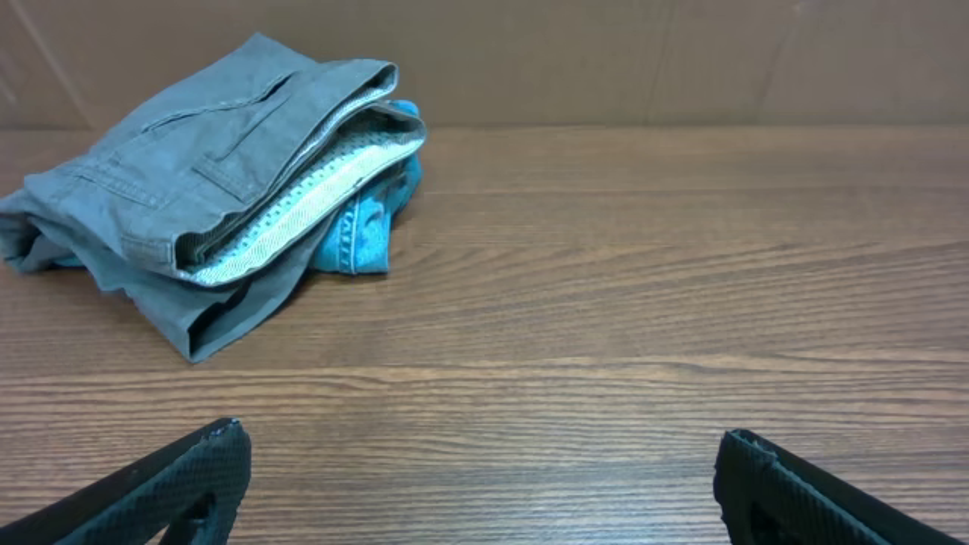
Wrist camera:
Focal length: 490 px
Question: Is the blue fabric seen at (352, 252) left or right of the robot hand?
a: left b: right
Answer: a: left

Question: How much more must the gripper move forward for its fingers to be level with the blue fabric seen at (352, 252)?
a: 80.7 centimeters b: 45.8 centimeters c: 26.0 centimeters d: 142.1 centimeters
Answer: c: 26.0 centimeters

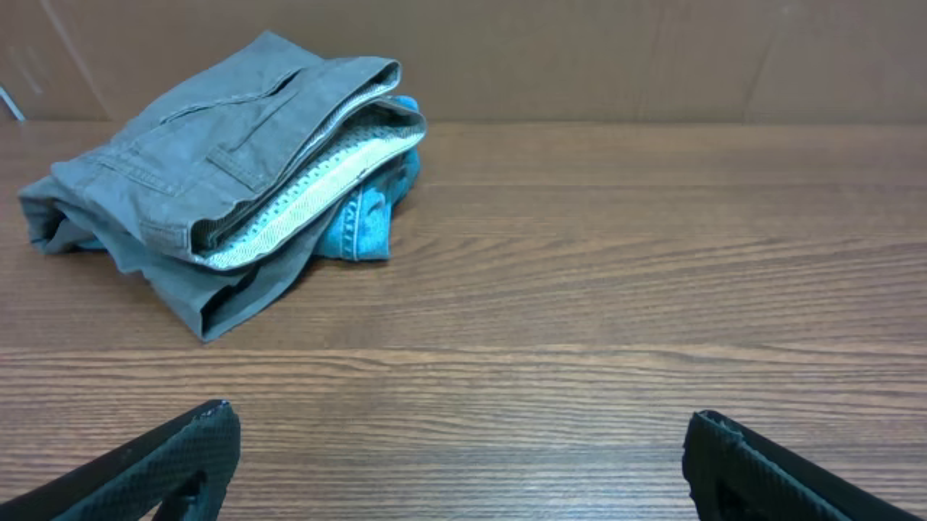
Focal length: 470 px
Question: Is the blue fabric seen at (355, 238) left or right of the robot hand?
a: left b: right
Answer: a: left

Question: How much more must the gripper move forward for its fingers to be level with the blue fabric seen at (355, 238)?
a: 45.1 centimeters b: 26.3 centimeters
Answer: b: 26.3 centimeters

